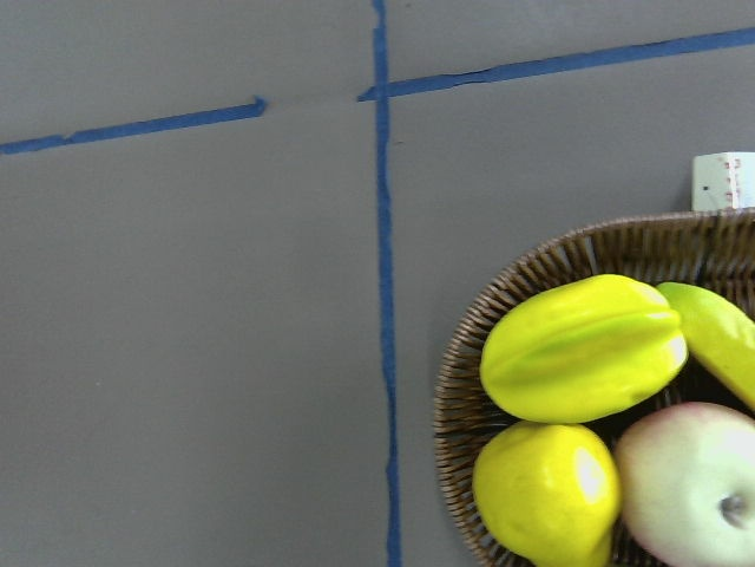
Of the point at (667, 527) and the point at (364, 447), the point at (667, 527) is higher.
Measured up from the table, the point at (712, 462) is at 8.2 cm.
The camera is 35.8 cm above the table.
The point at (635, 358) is 7.0 cm above the table.
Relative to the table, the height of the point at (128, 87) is 0.0 cm.
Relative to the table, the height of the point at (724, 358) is 5.9 cm.
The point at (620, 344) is 7.1 cm above the table.
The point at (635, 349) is 7.0 cm above the table.
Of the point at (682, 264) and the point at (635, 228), the point at (635, 228) is higher.
